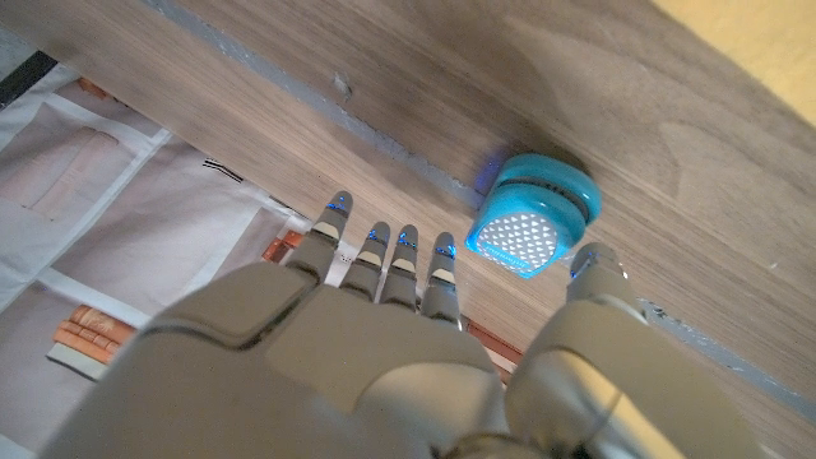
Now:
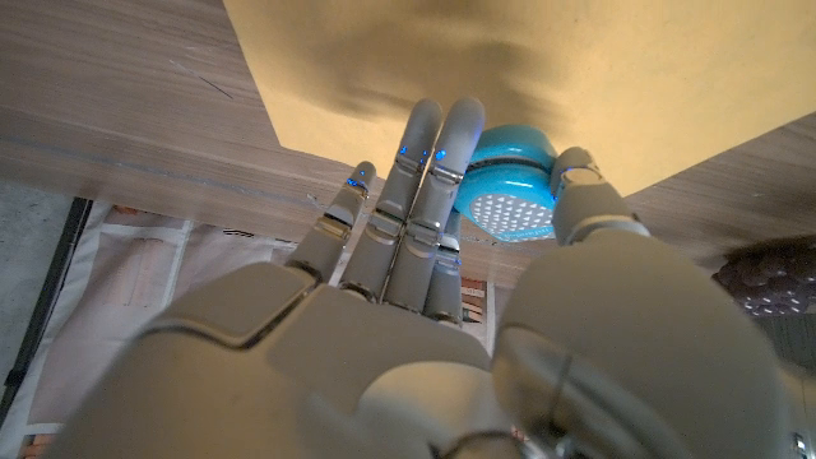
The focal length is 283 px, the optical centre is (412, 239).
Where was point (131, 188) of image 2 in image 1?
[77, 26]
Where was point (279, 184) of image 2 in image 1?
[287, 27]
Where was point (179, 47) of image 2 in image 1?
out of view
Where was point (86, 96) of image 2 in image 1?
out of view
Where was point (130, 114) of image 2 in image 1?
out of view
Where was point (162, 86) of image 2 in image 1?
out of view
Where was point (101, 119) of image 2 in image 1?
out of view
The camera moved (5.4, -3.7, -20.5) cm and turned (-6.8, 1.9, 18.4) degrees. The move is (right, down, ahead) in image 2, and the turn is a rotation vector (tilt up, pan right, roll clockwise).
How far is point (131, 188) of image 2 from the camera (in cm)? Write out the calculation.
In image 1: (77, 26)
Lens distortion: small, but non-square pixels can throw off triangulation
Estimated depth ≈ 47.0 cm
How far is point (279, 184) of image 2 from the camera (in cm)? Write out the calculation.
In image 1: (287, 27)
Lens distortion: small, but non-square pixels can throw off triangulation
Estimated depth ≈ 35.0 cm
